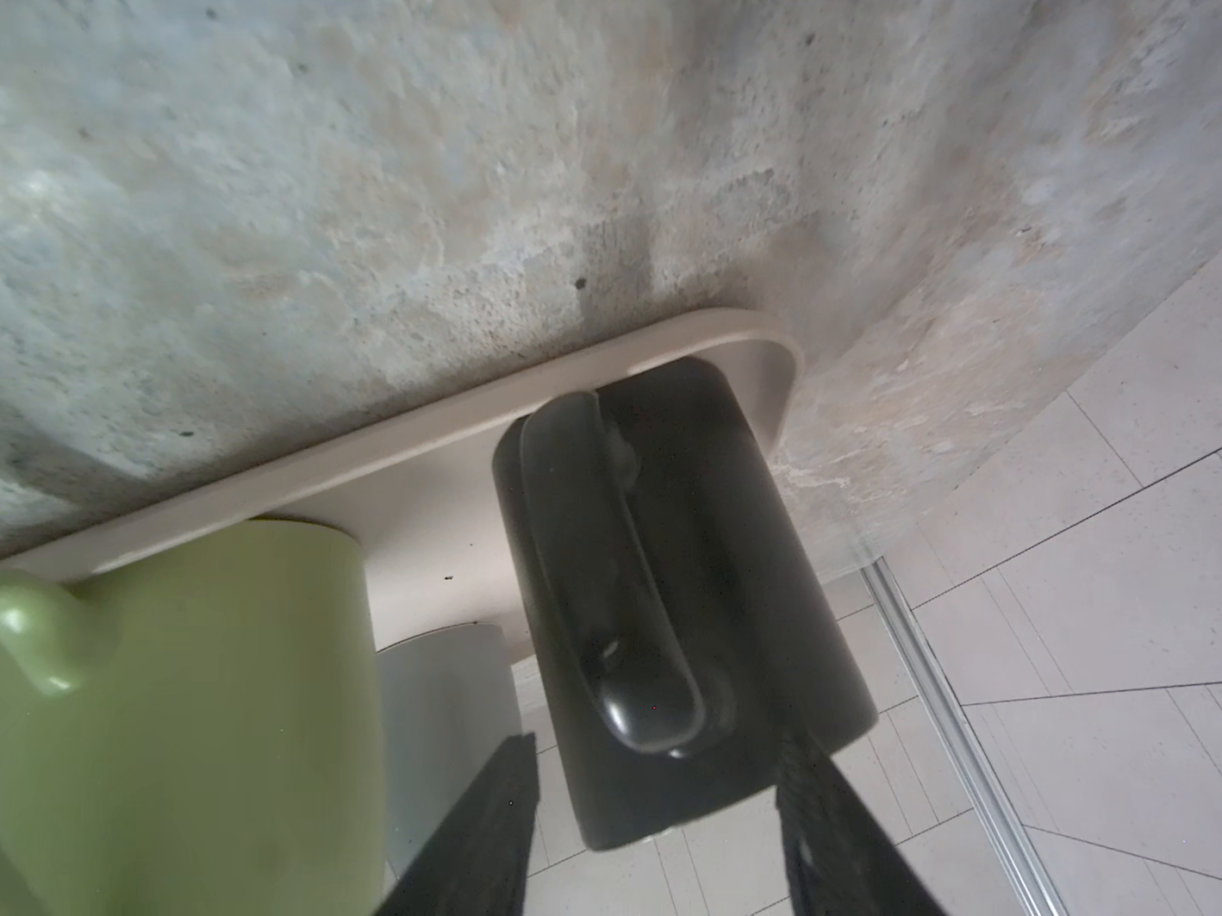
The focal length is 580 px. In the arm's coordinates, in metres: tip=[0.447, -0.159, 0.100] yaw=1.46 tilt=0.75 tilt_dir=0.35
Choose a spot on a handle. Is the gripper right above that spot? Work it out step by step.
Handle: at (630, 643)
Going straight down, the gripper lands at: (503, 324)
Offset right in the picture ≈ 0.003 m
Offset up in the picture ≈ 0.012 m, ignoring height (the point only appears below the landing spot because of the viewpoint)
Picture right, in the arm's axes = (cos(yaw), sin(yaw)) = (cos(1.46), sin(1.46)) = (0.111, 0.994)
Picture up, in the arm's axes = (-sin(yaw), cos(yaw)) = (-0.994, 0.111)
Move = offset right × picture right + offset up × picture up = 0.003 × (0.111, 0.994) + 0.012 × (-0.994, 0.111) = (-0.012, 0.004) m
Target = tip + move = (0.447, -0.159) + (-0.012, 0.004) = (0.435, -0.155) m
Length of the move = √((-0.012)² + 0.004²) = 0.013 m
Lined up (within 0.02 m)? 0.013 < 0.02, so yes
